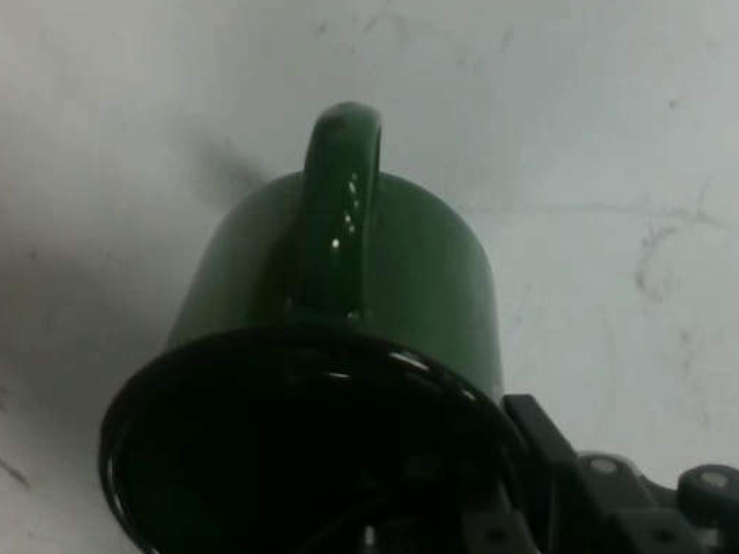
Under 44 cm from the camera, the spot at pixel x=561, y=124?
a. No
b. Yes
b
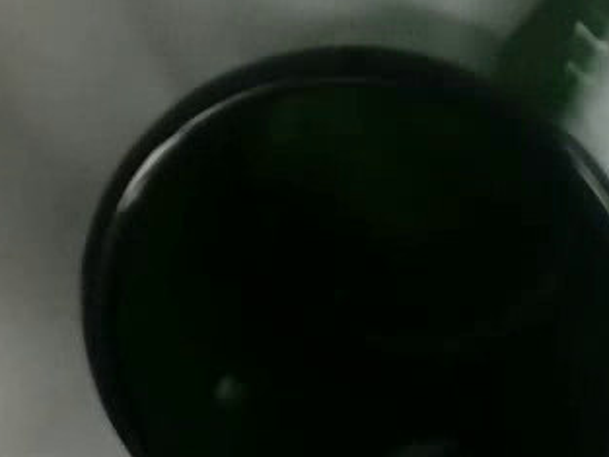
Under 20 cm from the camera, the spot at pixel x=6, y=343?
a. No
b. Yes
a
